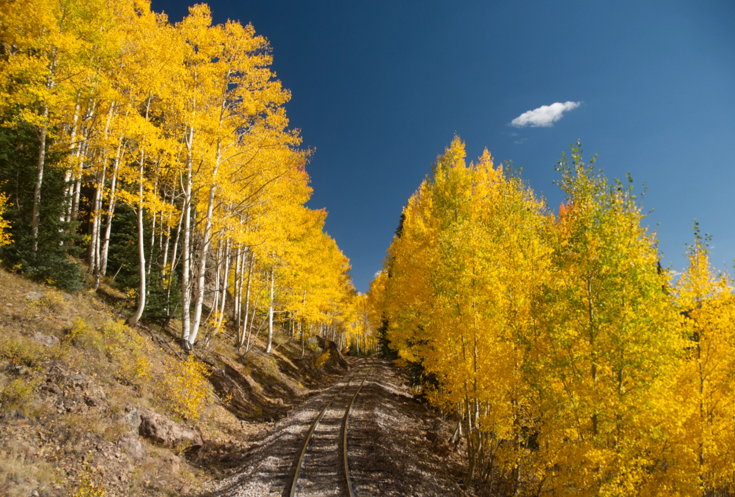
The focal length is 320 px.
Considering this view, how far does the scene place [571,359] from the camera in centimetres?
717

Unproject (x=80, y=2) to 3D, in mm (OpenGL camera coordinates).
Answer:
(-8997, 7729, -10188)

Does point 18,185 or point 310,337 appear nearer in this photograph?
point 18,185

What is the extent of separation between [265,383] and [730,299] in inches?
687

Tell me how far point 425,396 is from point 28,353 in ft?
41.8

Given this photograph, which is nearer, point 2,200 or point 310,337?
point 2,200

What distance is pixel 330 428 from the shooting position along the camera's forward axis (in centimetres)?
1108

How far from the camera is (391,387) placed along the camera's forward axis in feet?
67.6

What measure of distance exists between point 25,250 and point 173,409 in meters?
6.05

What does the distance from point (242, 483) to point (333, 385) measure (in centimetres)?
1457

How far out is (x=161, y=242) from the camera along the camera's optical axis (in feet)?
51.5

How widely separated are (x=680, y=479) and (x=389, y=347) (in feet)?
43.3

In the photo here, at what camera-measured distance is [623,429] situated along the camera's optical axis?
21.9ft

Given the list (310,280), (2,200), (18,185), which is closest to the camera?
(2,200)

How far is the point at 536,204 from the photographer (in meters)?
10.7

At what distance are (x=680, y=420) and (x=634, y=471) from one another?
5.36 ft

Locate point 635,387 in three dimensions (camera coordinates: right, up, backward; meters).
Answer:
(5.50, -2.84, -6.66)

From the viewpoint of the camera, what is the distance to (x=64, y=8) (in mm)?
9953

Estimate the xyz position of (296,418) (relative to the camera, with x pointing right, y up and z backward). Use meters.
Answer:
(-2.70, -6.44, -12.29)

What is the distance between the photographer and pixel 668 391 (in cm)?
715

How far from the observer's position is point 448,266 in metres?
9.45

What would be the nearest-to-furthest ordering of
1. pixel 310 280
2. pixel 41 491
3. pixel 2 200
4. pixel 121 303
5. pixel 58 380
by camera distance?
1. pixel 41 491
2. pixel 58 380
3. pixel 2 200
4. pixel 121 303
5. pixel 310 280

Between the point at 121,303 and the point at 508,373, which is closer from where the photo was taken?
the point at 508,373
